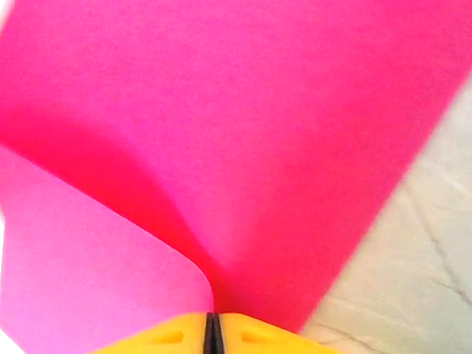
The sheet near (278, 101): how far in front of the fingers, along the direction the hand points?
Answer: The gripper's remaining advance to be level with the sheet near (278, 101) is 8 millimeters.
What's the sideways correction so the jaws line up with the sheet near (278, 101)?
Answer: I need to move sideways to line up with the sheet near (278, 101), and the move is 11 millimeters right.
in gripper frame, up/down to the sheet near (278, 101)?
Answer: The TCP, moving up or down in the tool frame to center on the sheet near (278, 101), needs to go 49 millimeters up.
